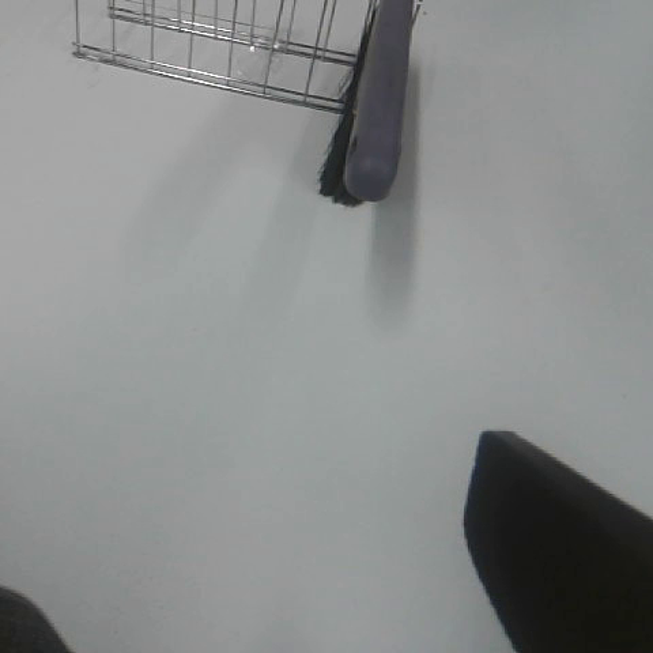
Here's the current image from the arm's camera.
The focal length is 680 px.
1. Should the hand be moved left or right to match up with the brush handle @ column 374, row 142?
right
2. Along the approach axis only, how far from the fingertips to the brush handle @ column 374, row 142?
261mm
